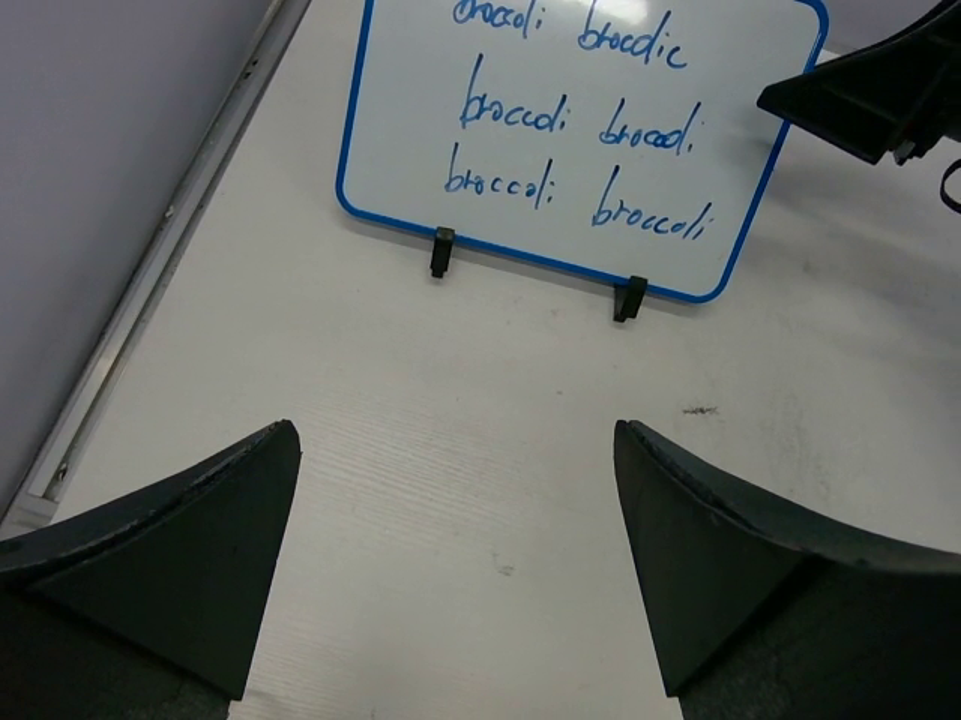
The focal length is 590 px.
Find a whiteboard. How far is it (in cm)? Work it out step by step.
Location: (589, 138)
Edges: (353, 85), (777, 154)
Size in the image = sqrt((777 - 353)^2 + (154 - 85)^2) = 430 px
Real size: about 30.3 cm
Distance = focal length * real size / size in the image = 590 * 30.3 / 430 = 41.6 cm
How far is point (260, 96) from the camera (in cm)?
49.9
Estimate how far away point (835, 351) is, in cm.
48.3
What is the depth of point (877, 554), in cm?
6.8
